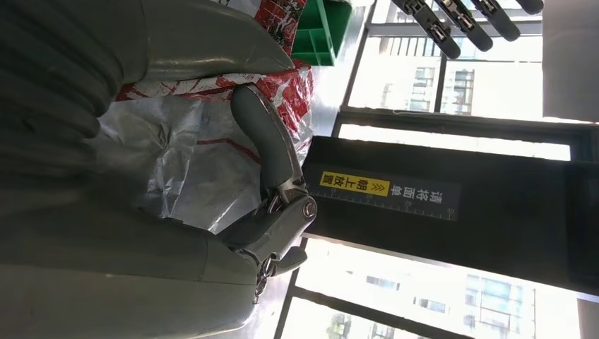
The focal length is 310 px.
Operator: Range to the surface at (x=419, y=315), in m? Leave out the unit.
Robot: 1.532
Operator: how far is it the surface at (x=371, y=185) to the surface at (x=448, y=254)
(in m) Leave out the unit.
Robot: 0.111
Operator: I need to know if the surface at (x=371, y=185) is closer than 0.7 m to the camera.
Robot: yes
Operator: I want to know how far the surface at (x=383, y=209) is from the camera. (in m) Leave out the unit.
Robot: 0.349
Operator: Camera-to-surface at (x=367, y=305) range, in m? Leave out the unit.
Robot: 1.638
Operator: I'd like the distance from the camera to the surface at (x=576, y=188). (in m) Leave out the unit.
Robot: 0.292
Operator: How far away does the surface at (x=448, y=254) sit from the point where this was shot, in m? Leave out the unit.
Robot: 0.305
